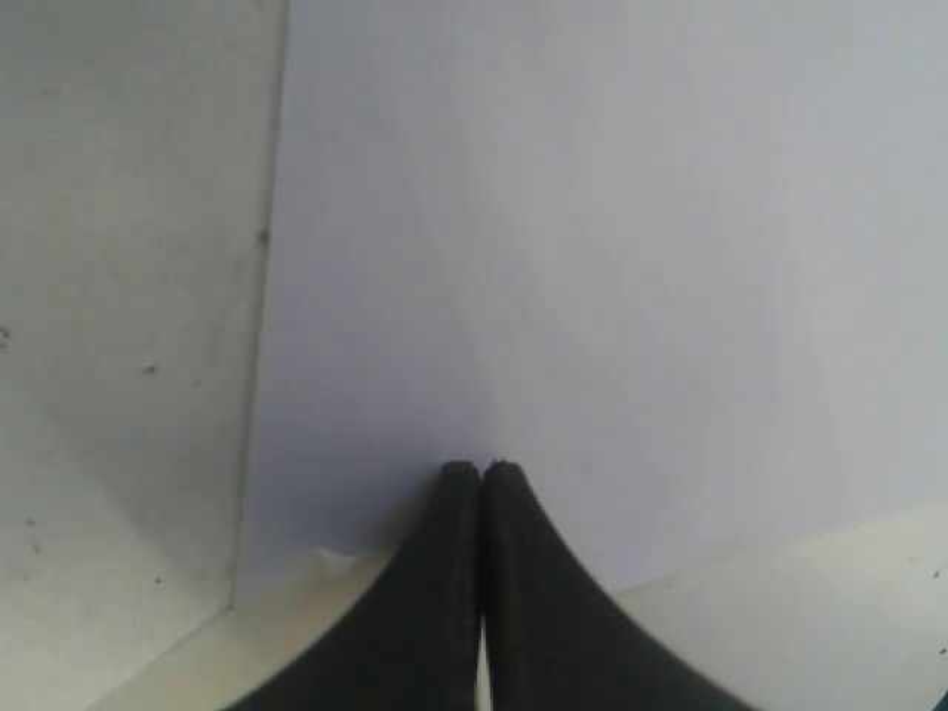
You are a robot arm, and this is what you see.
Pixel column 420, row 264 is 0 cm above the work surface.
